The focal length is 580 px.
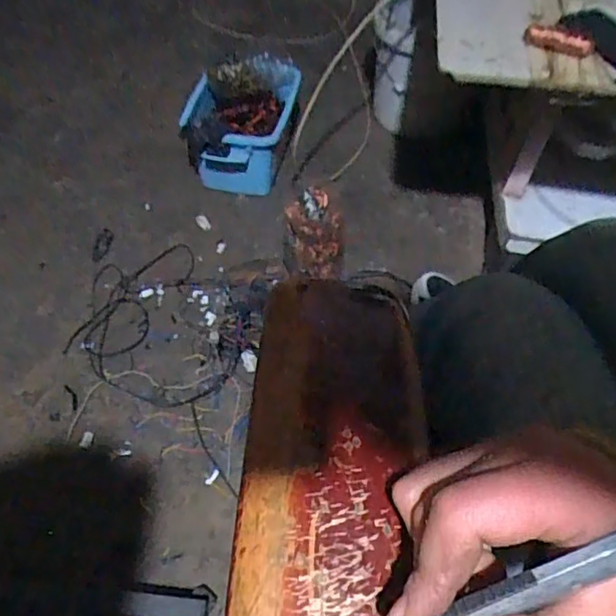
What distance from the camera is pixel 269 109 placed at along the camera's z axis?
104.9 cm

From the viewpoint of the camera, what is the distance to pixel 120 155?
104.6cm

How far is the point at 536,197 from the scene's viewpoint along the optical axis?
1.073 m

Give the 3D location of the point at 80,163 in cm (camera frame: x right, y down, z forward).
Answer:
(-40.6, -25.9, 102.9)

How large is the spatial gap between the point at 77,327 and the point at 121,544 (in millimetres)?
348

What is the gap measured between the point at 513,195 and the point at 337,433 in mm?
927

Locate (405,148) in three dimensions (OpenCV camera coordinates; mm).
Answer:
(250, -409, 1478)

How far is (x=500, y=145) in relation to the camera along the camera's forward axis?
1661 millimetres

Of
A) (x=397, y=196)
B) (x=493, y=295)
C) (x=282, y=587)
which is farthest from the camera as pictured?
(x=397, y=196)

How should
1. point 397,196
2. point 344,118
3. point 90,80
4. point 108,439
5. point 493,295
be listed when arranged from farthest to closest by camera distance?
point 344,118
point 397,196
point 90,80
point 108,439
point 493,295

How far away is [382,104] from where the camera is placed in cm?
124.4

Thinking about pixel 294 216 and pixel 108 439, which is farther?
pixel 294 216

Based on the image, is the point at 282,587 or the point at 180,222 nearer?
the point at 282,587

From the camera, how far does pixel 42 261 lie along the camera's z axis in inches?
37.34

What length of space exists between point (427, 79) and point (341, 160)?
25.8 cm

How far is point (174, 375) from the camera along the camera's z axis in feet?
2.904

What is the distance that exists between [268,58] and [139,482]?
703 mm

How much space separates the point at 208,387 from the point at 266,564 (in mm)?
662

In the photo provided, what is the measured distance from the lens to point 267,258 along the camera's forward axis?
3.263 ft

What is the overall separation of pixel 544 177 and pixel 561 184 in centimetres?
3.4

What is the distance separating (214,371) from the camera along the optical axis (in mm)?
883

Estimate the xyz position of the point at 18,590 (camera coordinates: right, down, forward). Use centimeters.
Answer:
(-33.5, 32.7, 66.8)

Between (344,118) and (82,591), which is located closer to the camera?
(82,591)
